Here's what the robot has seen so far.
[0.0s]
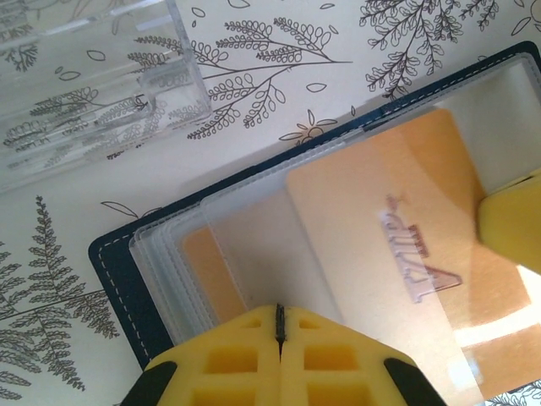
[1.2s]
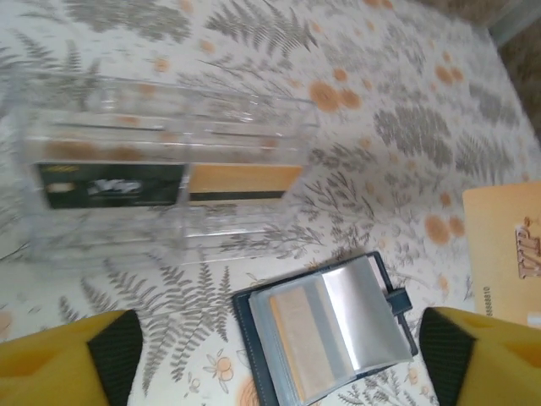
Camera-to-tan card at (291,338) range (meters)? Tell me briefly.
0.276 meters, roughly.
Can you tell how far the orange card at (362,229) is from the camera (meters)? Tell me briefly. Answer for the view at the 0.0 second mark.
Somewhere near 0.100 meters.
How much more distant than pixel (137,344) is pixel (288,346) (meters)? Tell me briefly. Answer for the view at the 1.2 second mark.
About 0.179 meters.
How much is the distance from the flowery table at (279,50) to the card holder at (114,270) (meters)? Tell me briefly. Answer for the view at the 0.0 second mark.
It's about 0.087 meters.
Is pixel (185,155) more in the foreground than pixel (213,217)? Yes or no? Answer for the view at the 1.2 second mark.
Yes
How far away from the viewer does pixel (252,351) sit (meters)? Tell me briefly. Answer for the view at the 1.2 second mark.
Around 0.266 meters.
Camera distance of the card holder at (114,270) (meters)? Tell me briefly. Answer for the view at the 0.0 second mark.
I'd estimate 0.102 meters.
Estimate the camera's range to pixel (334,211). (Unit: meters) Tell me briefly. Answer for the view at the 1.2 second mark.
The camera is 0.358 meters from pixel (334,211).
